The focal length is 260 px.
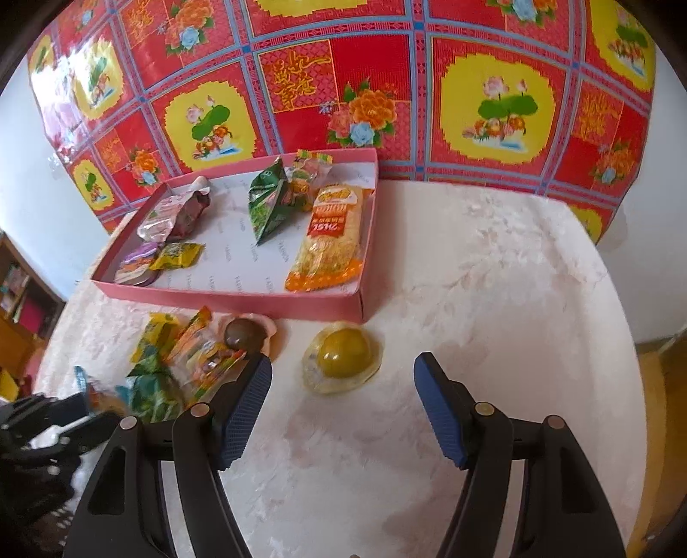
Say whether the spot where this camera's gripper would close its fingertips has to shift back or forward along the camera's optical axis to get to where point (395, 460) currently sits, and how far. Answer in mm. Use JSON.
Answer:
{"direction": "back", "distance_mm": 23}

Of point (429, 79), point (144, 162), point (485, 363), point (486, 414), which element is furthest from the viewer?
point (144, 162)

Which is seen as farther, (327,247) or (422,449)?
(327,247)

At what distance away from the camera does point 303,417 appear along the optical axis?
124 millimetres

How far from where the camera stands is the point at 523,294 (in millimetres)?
147

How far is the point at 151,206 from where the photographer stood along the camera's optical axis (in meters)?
0.255

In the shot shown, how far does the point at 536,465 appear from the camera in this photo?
45 mm

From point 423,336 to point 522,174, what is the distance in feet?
0.696

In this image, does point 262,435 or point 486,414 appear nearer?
point 486,414

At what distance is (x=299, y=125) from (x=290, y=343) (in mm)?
199

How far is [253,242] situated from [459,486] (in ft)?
0.725

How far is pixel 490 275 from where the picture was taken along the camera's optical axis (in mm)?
160

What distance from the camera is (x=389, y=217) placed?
20.9 cm

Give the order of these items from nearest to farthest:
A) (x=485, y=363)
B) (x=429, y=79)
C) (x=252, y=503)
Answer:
(x=252, y=503), (x=485, y=363), (x=429, y=79)

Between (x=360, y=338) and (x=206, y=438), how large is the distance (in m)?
0.089

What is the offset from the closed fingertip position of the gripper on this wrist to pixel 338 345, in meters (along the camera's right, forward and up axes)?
(-0.004, 0.001, 0.008)

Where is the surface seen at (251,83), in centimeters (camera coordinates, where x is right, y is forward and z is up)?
(-8.5, 17.8, 18.8)

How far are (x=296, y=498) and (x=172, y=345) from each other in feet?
0.377

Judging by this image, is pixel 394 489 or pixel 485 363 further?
pixel 485 363

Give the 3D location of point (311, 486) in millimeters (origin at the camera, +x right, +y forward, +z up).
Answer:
(-16, 102, -98)

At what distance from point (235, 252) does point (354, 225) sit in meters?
0.102

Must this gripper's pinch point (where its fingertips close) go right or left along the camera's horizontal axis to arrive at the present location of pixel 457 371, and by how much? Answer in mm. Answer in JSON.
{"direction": "right", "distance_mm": 60}

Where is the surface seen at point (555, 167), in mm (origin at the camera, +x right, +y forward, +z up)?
(221, 187, 126)

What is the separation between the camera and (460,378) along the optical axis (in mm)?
126

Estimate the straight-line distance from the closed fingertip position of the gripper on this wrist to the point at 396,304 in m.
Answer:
0.050

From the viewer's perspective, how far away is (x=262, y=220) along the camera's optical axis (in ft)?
0.651

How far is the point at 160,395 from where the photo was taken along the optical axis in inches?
4.16
